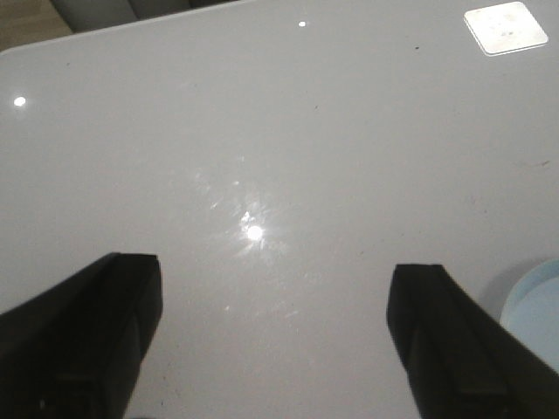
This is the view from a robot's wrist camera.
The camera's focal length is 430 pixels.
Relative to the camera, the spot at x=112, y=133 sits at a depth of 21.8 inches.
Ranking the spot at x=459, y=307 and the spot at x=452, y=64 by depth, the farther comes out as the spot at x=452, y=64.
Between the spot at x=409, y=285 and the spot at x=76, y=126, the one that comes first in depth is the spot at x=409, y=285.
